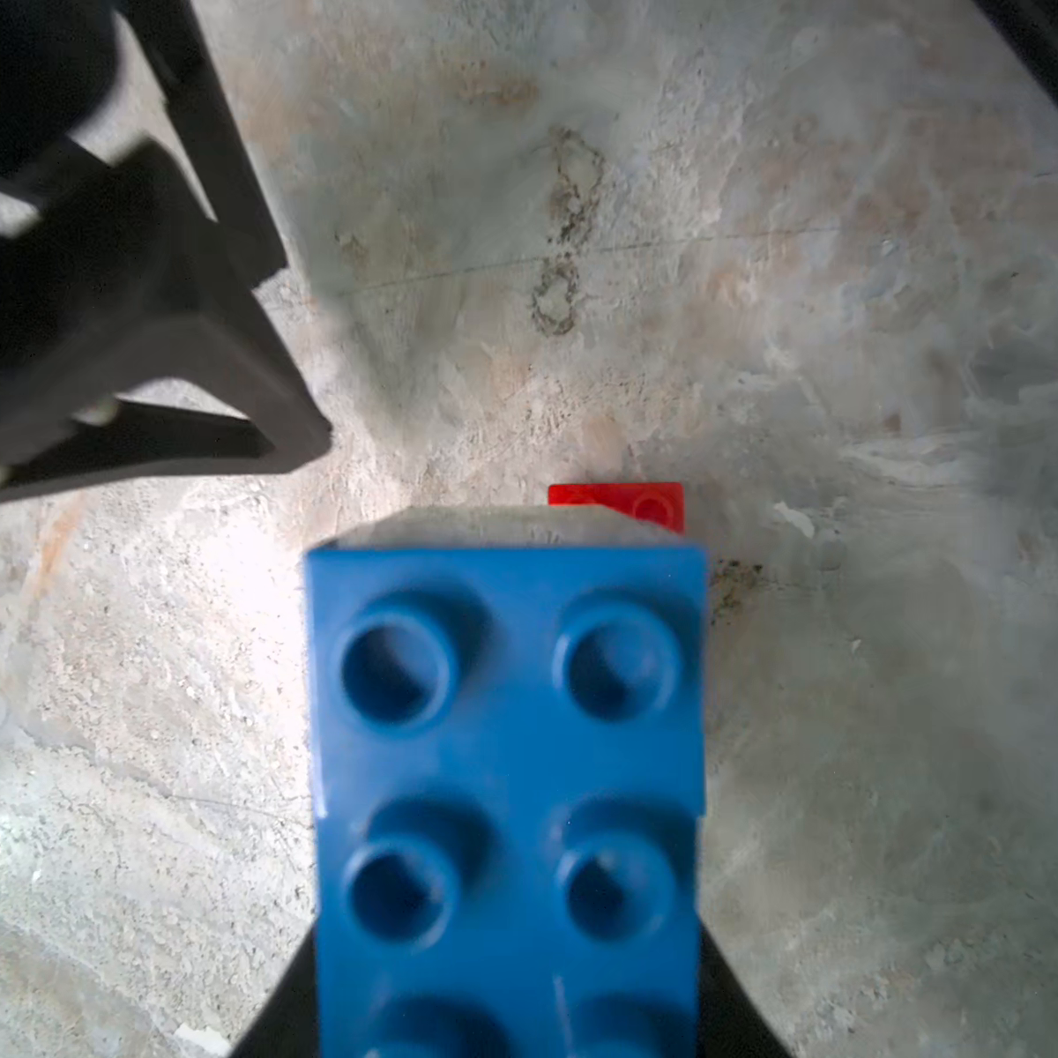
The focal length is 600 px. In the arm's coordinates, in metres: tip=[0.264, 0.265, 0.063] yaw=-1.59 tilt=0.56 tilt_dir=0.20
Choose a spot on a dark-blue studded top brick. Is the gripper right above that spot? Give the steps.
Dark-blue studded top brick: at (536, 964)
Spot straight below the gripper: (497, 862)
Error right in the picture: about 0.009 m
Error up in the picture: about 0.008 m, after correcting for the viewing angle (in raw pixels, the point is below the landing spot)
Picture right, in the arm's axes = (cos(yaw), sin(yaw)) = (cos(-1.59), sin(-1.59)) = (-0.019, -1.000)
Picture up, in the arm's axes = (-sin(yaw), cos(yaw)) = (1.000, -0.019)
Move = error right * picture right + error up * picture up = 0.009 * (-0.019, -1.000) + 0.008 * (1.000, -0.019) = (0.008, -0.009) m
Target = tip + move = (0.264, 0.265) + (0.008, -0.009) = (0.272, 0.256) m
Length of the move = sqrt(0.008^2 + (-0.009)^2) = 0.012 m
Lined up (within 0.02 m)? 0.012 < 0.02, so yes
